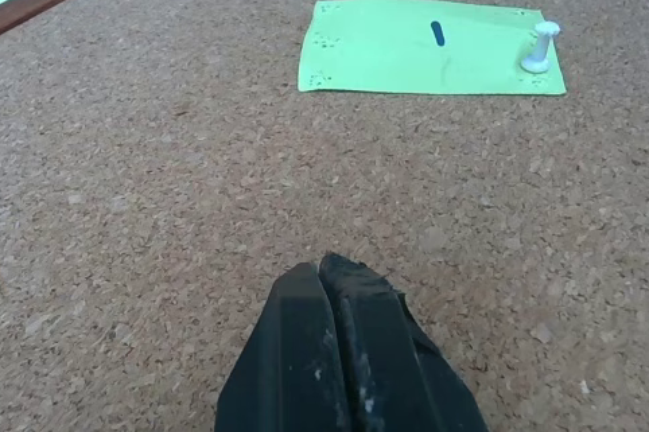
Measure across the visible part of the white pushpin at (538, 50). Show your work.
Physical size ≈ 1.4 cm
Opposite edges: (532, 71), (548, 22)
Apparent size = √((548 − 532)² + (71 − 22)²) = 52 px
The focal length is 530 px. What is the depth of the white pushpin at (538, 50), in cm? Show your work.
Depth = focal length × physical size / apparent size = 530 × 1.4 / 52 = 14.3 cm
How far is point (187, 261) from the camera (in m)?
0.115
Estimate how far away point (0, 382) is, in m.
0.100
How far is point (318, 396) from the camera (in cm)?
6.0
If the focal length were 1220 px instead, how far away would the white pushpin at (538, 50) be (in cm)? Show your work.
Depth = focal length × physical size / apparent size = 1220 × 1.4 / 52 = 32.8 cm
